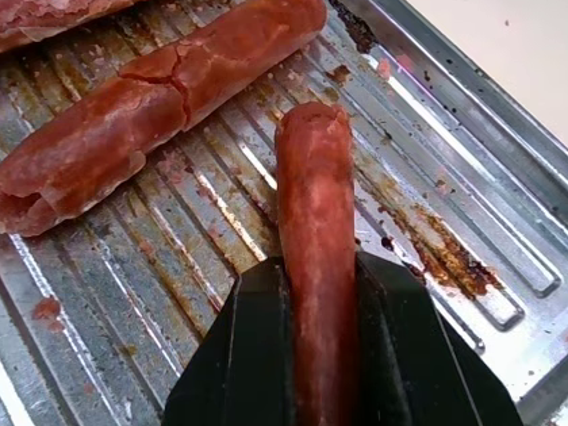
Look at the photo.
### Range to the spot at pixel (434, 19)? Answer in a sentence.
The estimated depth of the spot at pixel (434, 19) from the camera is 153 millimeters.

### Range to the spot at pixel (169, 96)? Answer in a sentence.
The estimated depth of the spot at pixel (169, 96) from the camera is 108 millimeters.

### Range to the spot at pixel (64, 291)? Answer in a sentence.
The estimated depth of the spot at pixel (64, 291) from the camera is 99 millimeters.

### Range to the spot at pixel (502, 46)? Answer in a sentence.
The estimated depth of the spot at pixel (502, 46) from the camera is 150 millimeters.

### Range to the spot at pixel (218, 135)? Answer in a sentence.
The estimated depth of the spot at pixel (218, 135) from the camera is 122 millimeters.

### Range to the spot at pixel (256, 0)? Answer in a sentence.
The estimated depth of the spot at pixel (256, 0) from the camera is 127 millimeters.

